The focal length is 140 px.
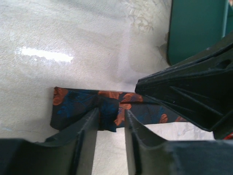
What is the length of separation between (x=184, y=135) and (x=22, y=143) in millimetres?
344

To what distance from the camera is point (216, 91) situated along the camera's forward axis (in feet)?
0.379

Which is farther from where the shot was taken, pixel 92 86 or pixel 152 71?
pixel 152 71

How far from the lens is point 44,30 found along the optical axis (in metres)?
0.125

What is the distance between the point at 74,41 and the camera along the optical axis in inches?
5.61

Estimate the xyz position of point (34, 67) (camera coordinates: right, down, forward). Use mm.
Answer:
(-73, -19, 122)

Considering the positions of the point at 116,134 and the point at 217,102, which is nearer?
the point at 217,102

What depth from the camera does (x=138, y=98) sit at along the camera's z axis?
0.639 ft

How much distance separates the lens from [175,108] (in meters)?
0.140

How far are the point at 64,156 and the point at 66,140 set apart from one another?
1.5 centimetres

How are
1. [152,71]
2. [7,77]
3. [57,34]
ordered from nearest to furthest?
[7,77]
[57,34]
[152,71]

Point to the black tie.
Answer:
[73,105]

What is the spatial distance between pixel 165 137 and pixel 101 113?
170mm

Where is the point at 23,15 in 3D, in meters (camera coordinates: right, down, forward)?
(-0.077, -0.059, 0.114)

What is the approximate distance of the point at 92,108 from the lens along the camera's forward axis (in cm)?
14.5

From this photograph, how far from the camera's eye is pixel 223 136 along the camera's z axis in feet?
0.383

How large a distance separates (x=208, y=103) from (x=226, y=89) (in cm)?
1.7

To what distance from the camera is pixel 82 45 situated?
0.148m
